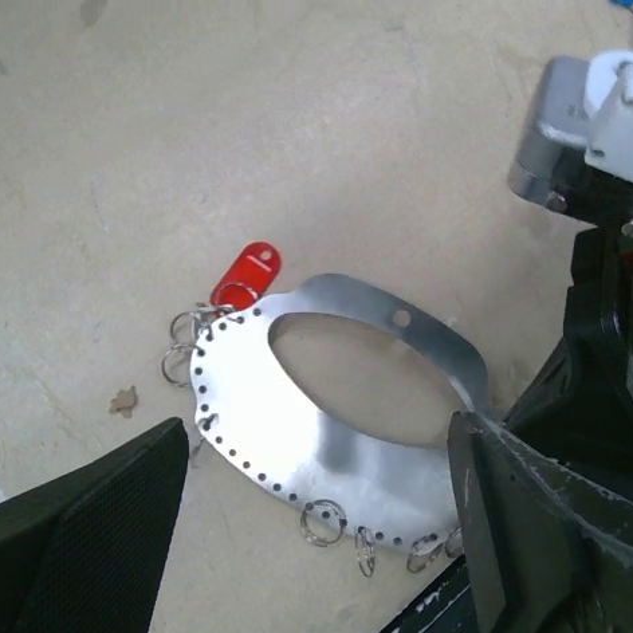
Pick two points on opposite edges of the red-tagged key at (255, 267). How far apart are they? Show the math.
Real size ≈ 4.0 cm
Opposite edges: (228, 305), (271, 247)
Apparent size = √((271 − 228)² + (305 − 247)²) = 72 px
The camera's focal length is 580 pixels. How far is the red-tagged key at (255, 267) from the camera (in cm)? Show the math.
Distance = focal length × real size / apparent size = 580 × 4.0 / 72 = 32.2 cm
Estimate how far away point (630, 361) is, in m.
0.172
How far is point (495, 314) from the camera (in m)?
0.327
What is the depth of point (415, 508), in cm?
30.4
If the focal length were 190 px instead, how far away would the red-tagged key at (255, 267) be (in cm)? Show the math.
Distance = focal length × real size / apparent size = 190 × 4.0 / 72 = 10.6 cm
